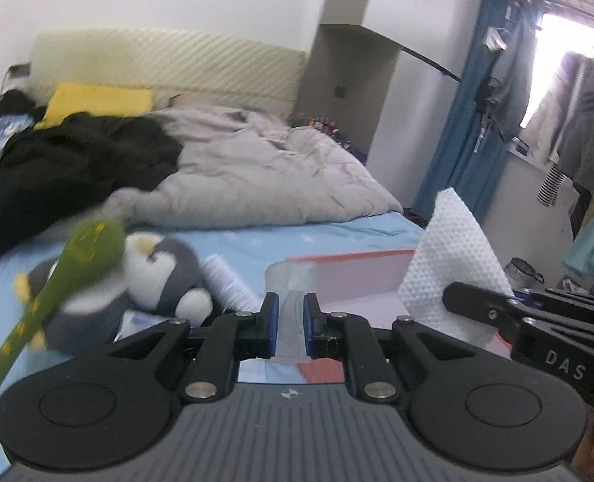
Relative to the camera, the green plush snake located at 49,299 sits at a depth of 29.3 centimetres.
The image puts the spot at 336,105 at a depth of 211.3 centimetres.
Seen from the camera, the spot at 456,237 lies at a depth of 17.0 centimetres.
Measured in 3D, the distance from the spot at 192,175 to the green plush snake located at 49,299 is 48.6 centimetres.
